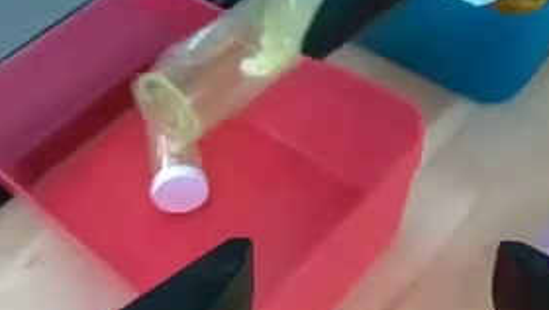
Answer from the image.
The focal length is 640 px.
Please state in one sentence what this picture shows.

The picture shows a clear, cylindrical, bottle-like object with a pale round cap held over a red bin, with dark gripper fingers visible at the bottom edge.

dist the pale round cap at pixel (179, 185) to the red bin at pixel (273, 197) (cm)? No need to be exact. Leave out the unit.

5

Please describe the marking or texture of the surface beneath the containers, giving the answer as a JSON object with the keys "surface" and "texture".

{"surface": "light tan, wood-like surface", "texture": "faint, blurry variations in tone resembling wood grain"}

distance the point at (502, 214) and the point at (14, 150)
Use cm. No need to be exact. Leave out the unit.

24

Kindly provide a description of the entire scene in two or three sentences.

A large red bin stands on a light tan, wood-like surface, and part of a blue container is visible at the upper right. A transparent cylindrical object with a yellowish rim and a pale round cap is above the red bin, with a pale yellowish item and a dark object near its upper end. Two dark gripper fingers intrude along the lower edge and right side of the somewhat blurry image.

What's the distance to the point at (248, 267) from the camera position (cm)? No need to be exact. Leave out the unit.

10

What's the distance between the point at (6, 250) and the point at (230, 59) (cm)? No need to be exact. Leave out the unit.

20

